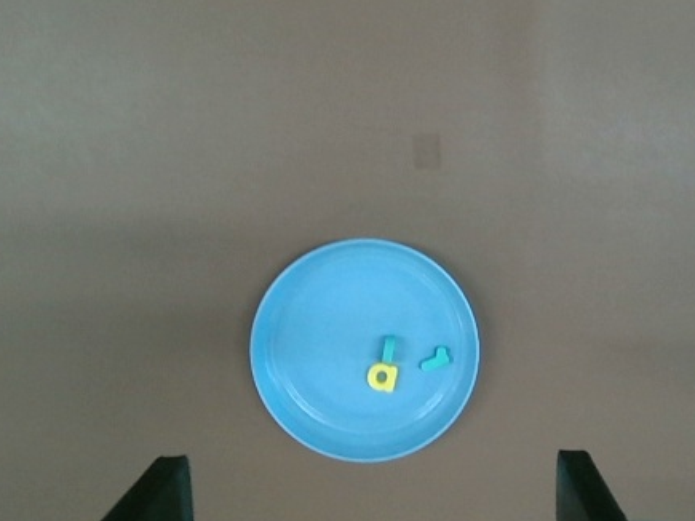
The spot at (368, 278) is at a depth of 54.9 cm.
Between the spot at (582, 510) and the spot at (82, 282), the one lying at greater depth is the spot at (82, 282).
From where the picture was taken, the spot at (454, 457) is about 57.3 cm away.
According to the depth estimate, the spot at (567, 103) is 51.6 cm from the camera.
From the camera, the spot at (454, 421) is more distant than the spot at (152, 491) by 43.0 cm.
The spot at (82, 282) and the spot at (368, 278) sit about 25.4 cm from each other.
